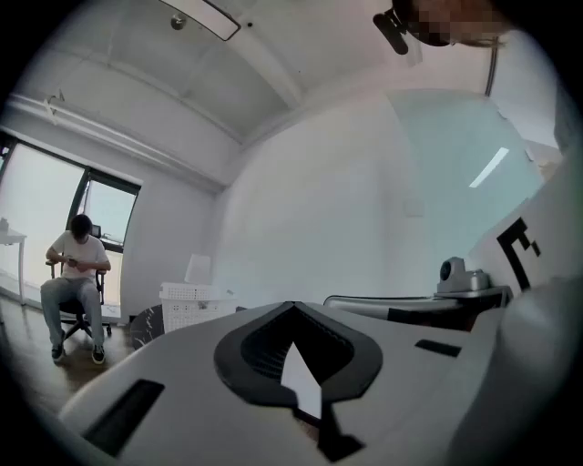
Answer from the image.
Seen from the camera, the basket at (192, 304) lies at a depth of 45 cm.
The estimated distance from the basket at (192, 304) to pixel (344, 271) is 71 cm.
Depth-wise, pixel (330, 128) exceeds pixel (364, 226) by 27 cm.
Seen from the camera, pixel (344, 271) lies at a depth of 67 cm.
Measured from the camera, pixel (296, 135) is 116 cm away.
Along the viewing axis, pixel (271, 229) lies beyond pixel (374, 237) by 43 cm.
Along the camera's viewing axis, pixel (223, 223) is 157 cm out.
